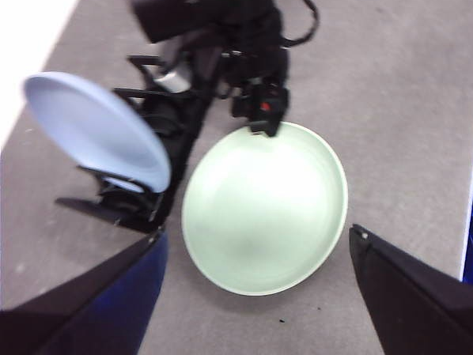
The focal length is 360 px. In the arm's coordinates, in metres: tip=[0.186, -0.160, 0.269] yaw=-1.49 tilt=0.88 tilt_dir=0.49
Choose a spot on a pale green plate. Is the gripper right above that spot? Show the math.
Pale green plate: pixel (266, 201)
Going straight down, the gripper lands at: (379, 295)
Gap right in the picture ≈ -0.112 m
Gap up in the picture ≈ 0.109 m
Picture right, in the arm's axes = (cos(yaw), sin(yaw)) = (cos(-1.49), sin(-1.49)) = (0.081, -0.997)
Picture up, in the arm's axes = (-sin(yaw), cos(yaw)) = (0.997, 0.081)
Move = gap right · picture right + gap up · picture up = -0.112 · (0.081, -0.997) + 0.109 · (0.997, 0.081) = (0.100, 0.120) m
Goal = tip + move = (0.186, -0.160) + (0.100, 0.120) = (0.286, -0.040) m
Distance to move = √(0.100² + 0.120²) = 0.156 m
Lined up (within 0.02 m)? 0.156 ≥ 0.02, so no
